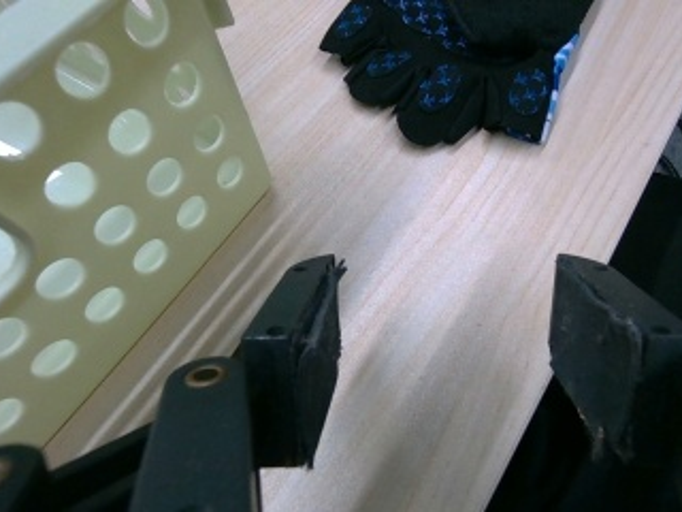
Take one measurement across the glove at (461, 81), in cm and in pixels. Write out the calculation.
True size ≈ 8.7 cm
Edges: (322, 41), (551, 107)
Size in pixels = √((551 − 322)² + (107 − 41)²) = 238 px
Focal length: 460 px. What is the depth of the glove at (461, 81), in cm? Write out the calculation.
Depth = focal length × true size ÷ size in pixels = 460 × 8.7 ÷ 238 = 16.8 cm
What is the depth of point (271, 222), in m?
0.15
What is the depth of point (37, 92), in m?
0.07
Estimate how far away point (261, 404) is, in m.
0.07
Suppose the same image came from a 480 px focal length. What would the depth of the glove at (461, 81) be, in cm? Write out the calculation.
Depth = focal length × true size ÷ size in pixels = 480 × 8.7 ÷ 238 = 17.5 cm
